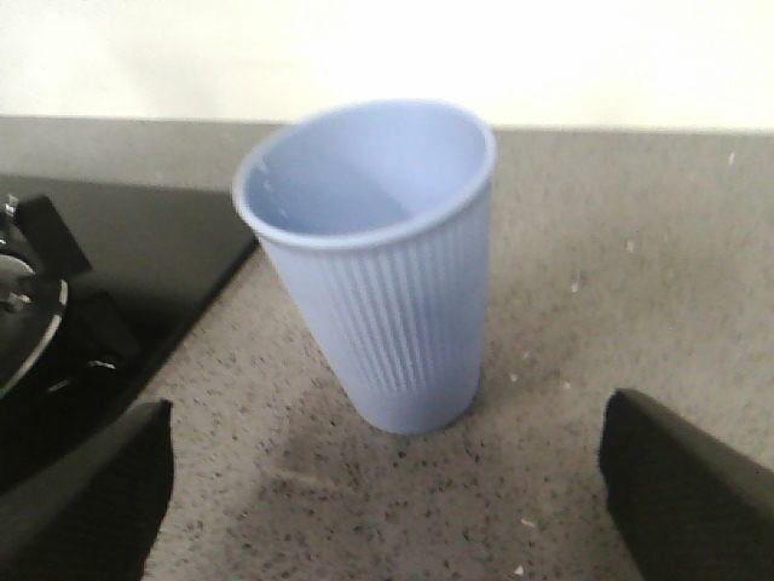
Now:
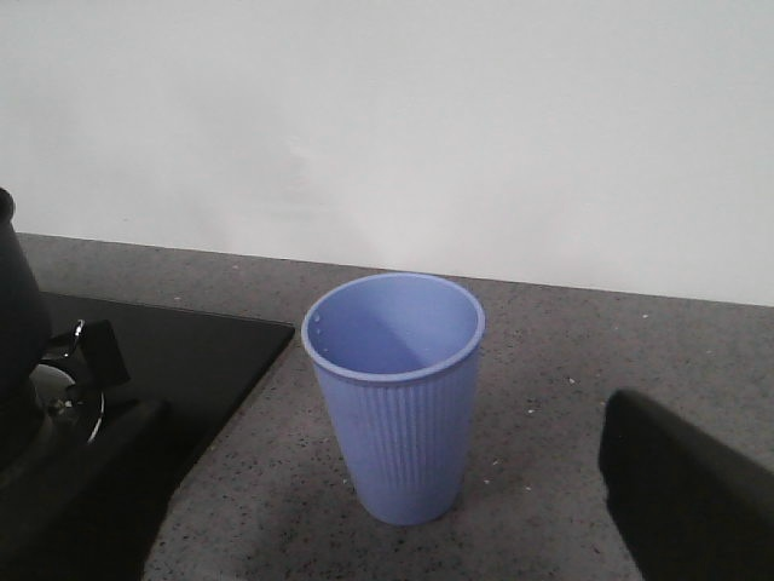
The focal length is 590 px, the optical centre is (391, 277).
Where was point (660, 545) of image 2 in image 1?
on the gripper
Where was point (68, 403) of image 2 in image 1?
[25, 298]
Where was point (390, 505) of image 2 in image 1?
[384, 411]
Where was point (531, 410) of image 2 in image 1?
[575, 287]
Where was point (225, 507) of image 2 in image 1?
[195, 414]
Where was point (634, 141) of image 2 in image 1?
out of view
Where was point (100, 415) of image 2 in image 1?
[61, 310]
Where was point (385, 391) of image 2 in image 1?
[349, 262]
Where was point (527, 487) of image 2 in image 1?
[567, 382]
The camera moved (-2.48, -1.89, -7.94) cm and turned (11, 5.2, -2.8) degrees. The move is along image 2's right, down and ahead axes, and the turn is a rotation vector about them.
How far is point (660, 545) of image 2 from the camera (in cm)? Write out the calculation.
Same point in image 1: it moves with the camera, so can't triangulate
Depth ≈ 8.5 cm
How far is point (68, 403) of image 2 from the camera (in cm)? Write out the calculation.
Same point in image 1: (25, 298)
Lens distortion: small
With the camera's turn undone = (25, 298) rotated by (-11, -5.2, 2.8) degrees = (-68, 398)
Parallax in x = -68 - 68 = -136 px
Pixels from centre = -68 - 391 = -459 px
Depth = (focal length * move right - pixels from centre * move ahead) / parallax = (590 * (-2.48) - (-459) * (-7.94)) / (-136) = (-1463.2 - 3644.46) / (-136) = -5107.66 / (-136) = 37.6 cm
